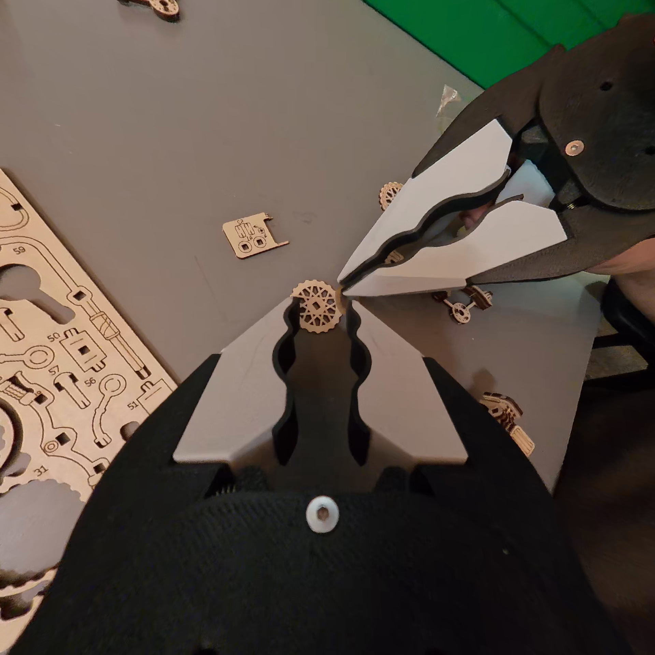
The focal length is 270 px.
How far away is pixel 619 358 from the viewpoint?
1376 mm

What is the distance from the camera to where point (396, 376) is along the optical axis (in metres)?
0.086

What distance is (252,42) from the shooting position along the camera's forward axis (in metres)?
0.188

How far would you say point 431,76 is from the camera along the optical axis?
253 millimetres

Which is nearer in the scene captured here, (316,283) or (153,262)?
(153,262)

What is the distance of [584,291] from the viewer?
26.6cm

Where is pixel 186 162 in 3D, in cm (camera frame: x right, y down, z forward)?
(-7.9, -9.2, 15.4)

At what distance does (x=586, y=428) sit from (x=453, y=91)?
298 mm

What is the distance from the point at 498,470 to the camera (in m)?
0.061

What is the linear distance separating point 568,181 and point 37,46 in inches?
10.25

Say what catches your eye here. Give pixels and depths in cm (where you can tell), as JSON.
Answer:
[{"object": "green box", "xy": [496, 35], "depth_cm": 23.9}, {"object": "laser-cut wooden sheet", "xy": [53, 354], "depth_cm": 11.4}, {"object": "part-built model", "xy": [506, 421]}, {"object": "grey table", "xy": [248, 106], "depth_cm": 17.7}, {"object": "small wooden gear", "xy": [317, 310], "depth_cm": 16.3}]

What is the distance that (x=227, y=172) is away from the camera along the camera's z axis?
0.162 meters

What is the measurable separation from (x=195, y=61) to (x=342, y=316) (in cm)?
18.2

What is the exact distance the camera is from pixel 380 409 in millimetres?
75

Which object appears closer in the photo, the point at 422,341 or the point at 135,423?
the point at 135,423

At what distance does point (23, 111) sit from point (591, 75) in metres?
0.248

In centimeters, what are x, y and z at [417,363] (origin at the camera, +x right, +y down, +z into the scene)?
(3.0, 1.2, 9.1)

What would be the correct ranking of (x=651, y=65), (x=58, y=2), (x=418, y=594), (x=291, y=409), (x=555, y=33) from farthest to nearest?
(x=555, y=33)
(x=58, y=2)
(x=651, y=65)
(x=291, y=409)
(x=418, y=594)
